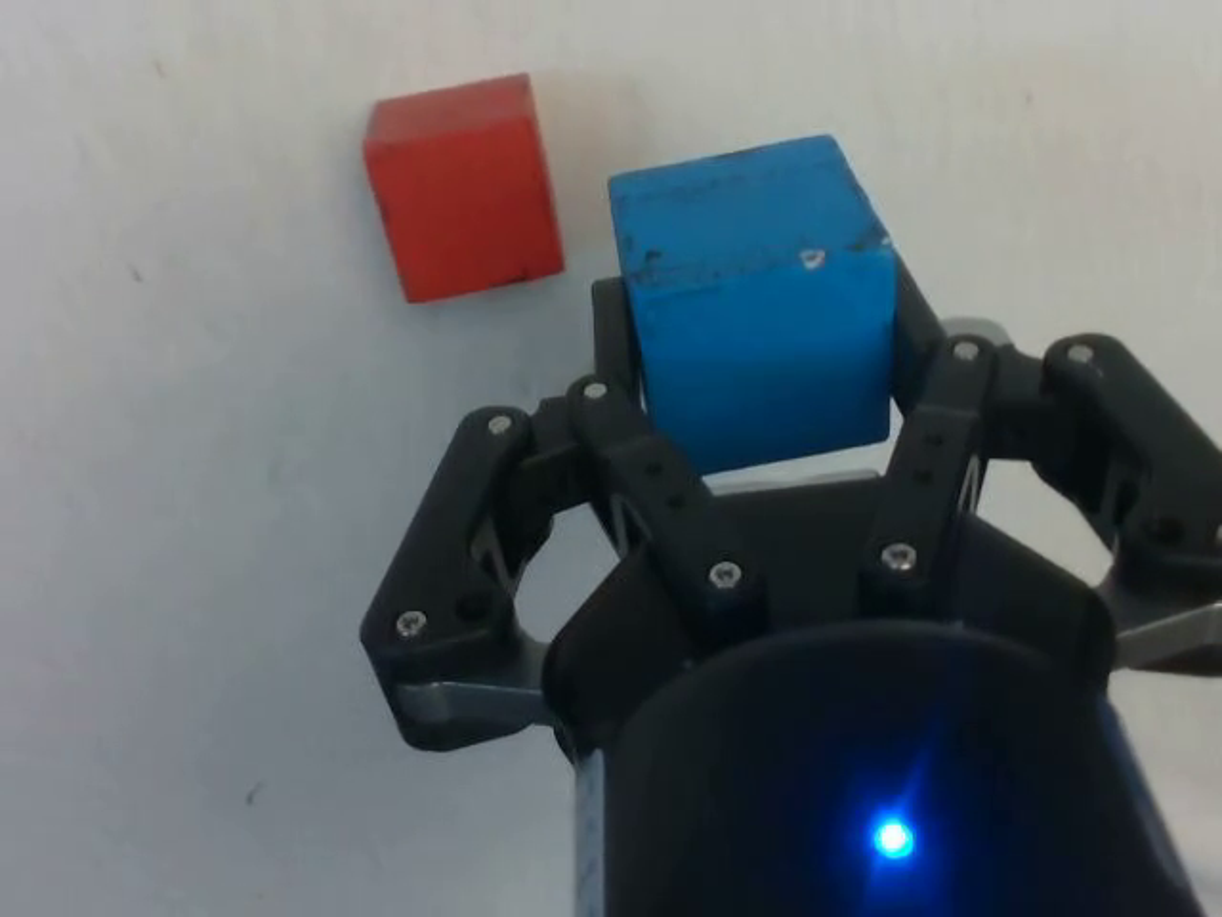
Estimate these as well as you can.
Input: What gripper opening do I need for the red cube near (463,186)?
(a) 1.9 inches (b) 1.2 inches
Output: a
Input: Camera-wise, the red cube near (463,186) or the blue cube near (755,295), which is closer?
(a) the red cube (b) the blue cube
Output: b
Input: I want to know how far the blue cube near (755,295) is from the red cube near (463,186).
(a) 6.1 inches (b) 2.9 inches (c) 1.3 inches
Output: a
